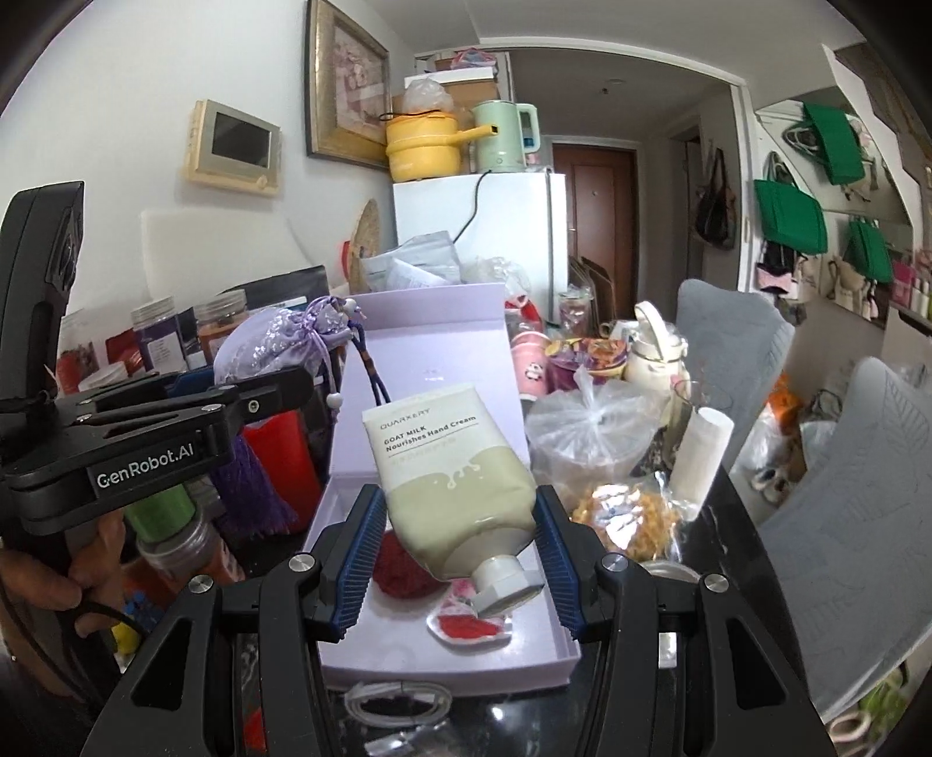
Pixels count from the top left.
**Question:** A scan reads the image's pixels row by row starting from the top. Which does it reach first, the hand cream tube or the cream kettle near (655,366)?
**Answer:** the cream kettle

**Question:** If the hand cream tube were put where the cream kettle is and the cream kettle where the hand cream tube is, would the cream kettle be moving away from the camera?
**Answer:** no

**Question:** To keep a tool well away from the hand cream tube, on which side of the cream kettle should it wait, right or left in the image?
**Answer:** right

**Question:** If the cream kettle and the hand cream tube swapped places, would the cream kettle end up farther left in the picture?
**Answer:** yes

